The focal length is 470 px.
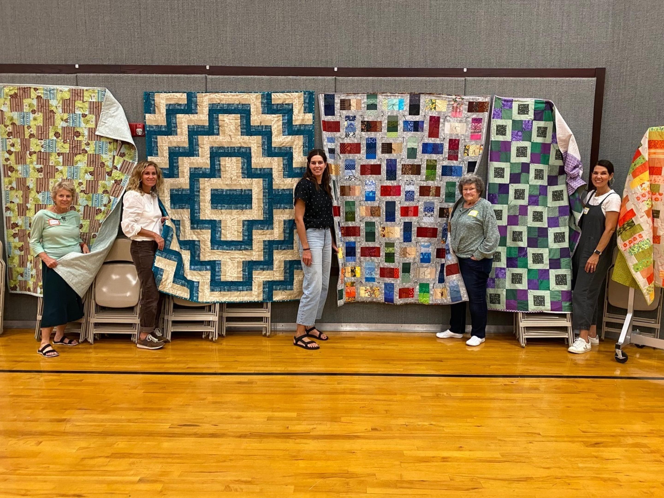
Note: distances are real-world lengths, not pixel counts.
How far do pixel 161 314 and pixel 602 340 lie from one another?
11.3 ft

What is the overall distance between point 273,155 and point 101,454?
2.33m

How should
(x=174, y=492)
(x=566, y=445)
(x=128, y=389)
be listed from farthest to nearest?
(x=128, y=389)
(x=566, y=445)
(x=174, y=492)

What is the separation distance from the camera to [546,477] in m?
1.82

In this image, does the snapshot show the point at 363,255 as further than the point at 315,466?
Yes

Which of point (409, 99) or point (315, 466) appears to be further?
point (409, 99)

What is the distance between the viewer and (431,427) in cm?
221

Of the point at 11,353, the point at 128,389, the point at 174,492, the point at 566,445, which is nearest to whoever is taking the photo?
the point at 174,492

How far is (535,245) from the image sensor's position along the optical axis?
11.8 feet

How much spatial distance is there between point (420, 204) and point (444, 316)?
0.92 metres

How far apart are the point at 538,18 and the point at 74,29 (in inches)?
139

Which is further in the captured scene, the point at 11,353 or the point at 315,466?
the point at 11,353

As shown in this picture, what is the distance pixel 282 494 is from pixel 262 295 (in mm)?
2069

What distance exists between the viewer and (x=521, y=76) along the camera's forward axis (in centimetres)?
357

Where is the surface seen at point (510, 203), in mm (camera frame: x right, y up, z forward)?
(1365, 348, 3592)

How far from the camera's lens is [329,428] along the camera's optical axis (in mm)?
2188

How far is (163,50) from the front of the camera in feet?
11.8

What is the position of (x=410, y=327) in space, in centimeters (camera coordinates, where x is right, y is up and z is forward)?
(63, -63, 377)

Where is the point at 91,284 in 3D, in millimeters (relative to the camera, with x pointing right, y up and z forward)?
(-1763, -261, 3449)

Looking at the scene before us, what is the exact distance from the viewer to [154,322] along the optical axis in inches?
135

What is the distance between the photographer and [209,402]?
8.07ft

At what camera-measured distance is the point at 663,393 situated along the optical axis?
8.75 feet

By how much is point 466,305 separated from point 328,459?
2140 mm
